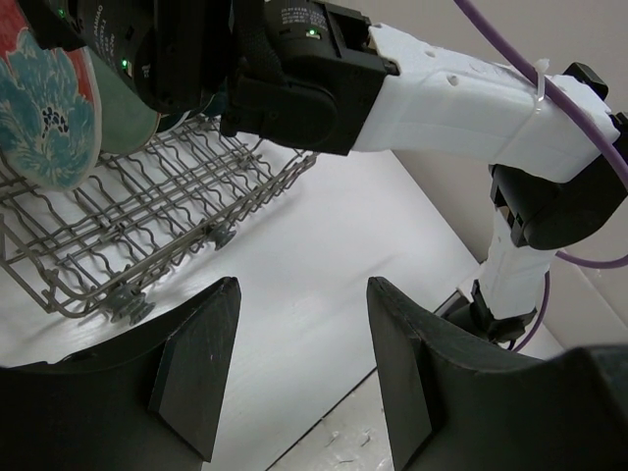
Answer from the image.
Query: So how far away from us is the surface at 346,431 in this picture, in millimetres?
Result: 435 mm
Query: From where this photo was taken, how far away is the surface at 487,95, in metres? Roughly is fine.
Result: 0.22 m
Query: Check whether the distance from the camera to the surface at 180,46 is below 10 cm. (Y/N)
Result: N
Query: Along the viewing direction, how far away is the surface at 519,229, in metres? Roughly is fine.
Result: 0.34 m
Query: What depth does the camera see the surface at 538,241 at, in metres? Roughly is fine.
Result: 0.33 m
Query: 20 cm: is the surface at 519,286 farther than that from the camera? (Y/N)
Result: Y
